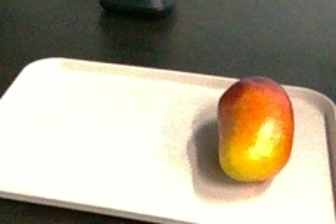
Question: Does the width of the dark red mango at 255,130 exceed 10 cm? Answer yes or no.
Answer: no

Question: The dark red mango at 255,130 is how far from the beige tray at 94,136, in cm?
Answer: Around 14.3 cm.

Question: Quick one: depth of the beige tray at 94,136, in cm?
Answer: I'd estimate 51.7 cm.

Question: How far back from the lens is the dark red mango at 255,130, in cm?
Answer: It's about 44.3 cm away.

